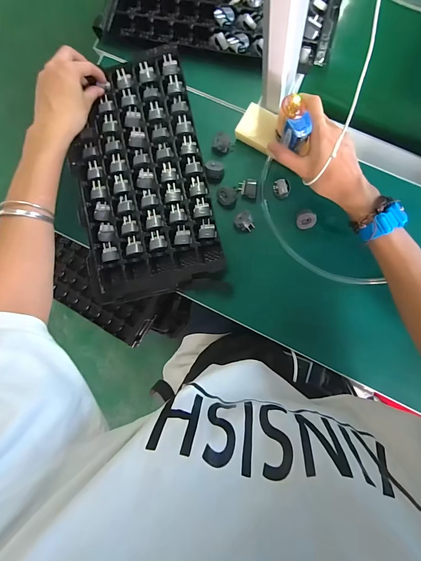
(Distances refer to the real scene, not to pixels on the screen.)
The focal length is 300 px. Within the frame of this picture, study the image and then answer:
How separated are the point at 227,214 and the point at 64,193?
29.4 cm

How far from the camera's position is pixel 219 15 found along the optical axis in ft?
1.350

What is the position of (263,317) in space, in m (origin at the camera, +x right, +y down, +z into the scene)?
(0.084, 0.052, 0.462)

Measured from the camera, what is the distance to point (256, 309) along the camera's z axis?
462 millimetres

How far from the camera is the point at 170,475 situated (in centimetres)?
23.9

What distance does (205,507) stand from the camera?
0.225m

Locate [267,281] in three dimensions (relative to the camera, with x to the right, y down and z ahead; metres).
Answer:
(0.090, -0.003, 0.456)

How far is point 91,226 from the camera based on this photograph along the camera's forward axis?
1.511ft

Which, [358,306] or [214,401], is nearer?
[214,401]

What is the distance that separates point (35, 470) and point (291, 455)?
19.7 cm

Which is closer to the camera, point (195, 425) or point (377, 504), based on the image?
point (377, 504)

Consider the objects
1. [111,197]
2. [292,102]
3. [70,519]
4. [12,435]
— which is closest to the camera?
[70,519]

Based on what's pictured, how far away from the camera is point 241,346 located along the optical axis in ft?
1.846

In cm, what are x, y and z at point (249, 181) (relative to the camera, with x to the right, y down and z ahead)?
(5.8, -14.8, 42.3)

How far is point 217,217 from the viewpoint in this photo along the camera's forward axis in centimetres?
45.8

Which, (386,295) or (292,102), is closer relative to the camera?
(292,102)

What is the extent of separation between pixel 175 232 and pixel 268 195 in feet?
0.490

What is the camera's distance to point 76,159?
1.530 feet

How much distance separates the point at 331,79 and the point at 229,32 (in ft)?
0.648

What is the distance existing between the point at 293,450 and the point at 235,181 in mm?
357

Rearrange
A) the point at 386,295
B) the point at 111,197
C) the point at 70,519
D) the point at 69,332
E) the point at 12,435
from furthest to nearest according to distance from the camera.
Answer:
the point at 69,332, the point at 111,197, the point at 386,295, the point at 12,435, the point at 70,519

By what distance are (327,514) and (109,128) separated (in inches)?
20.51

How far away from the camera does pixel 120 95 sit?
1.495 ft
